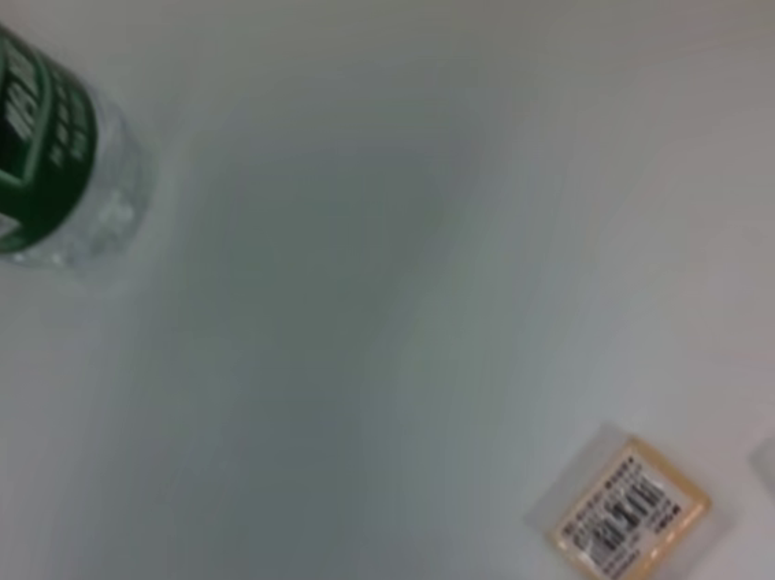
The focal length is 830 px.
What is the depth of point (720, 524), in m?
0.194
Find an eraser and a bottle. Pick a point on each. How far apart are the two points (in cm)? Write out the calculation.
Eraser: pixel (623, 517), depth ≈ 19.0 cm
Bottle: pixel (10, 152), depth ≈ 20.7 cm
Gap across the image ≈ 17.0 cm
Depth gap = 20.7 - 19.0 = 1.7 cm
Distance = √(gap across the image² + depth gap²) = √(17.0² + 1.7²) = 17.1 cm
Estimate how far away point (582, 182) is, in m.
0.216
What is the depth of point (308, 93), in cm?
24.6
